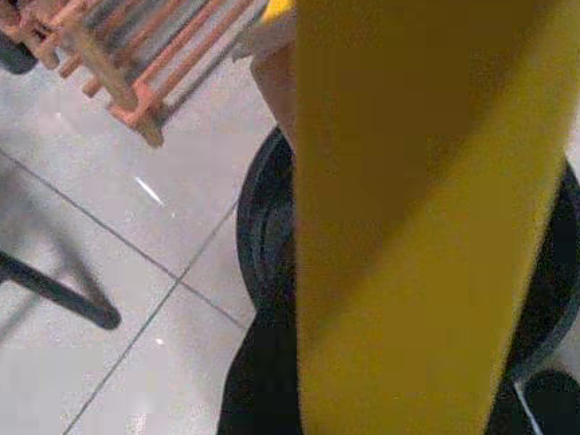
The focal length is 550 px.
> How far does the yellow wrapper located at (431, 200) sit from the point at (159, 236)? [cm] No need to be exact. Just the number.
63
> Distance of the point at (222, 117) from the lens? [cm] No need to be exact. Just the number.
69
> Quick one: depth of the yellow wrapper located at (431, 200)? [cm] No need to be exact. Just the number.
4
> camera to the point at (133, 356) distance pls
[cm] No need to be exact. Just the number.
62
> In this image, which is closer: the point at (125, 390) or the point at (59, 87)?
point at (125, 390)
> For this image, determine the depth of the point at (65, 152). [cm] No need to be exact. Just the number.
69
